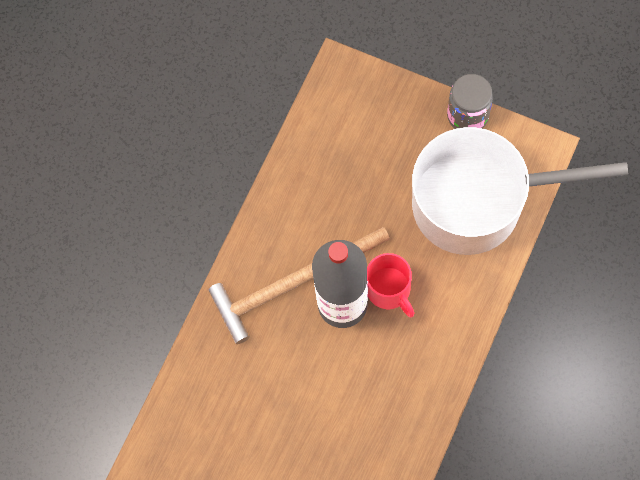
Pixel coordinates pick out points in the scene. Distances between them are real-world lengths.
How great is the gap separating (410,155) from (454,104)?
0.13m

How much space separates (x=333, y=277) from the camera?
6.823 feet

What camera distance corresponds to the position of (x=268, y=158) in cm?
242.6

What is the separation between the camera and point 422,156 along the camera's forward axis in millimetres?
2308

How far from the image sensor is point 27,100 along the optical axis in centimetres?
323.1

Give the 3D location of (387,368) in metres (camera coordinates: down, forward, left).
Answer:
(0.223, 2.297, -0.117)

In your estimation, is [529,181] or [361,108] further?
[361,108]

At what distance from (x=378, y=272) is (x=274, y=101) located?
3.175 feet

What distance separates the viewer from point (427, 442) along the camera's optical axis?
2.26m

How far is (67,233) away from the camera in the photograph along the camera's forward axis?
3.12 metres

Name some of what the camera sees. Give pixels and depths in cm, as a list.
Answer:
- jar (470, 102): 232.9 cm
- pot (479, 188): 238.8 cm

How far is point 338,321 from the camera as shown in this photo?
2280 mm

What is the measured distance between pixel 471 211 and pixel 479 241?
0.11 metres

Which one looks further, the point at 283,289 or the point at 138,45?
the point at 138,45

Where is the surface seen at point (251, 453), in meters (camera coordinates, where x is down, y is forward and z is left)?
(0.364, 2.261, 0.117)

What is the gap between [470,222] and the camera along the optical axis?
236.9 cm

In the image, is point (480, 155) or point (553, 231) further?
point (553, 231)

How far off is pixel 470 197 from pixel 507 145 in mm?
131
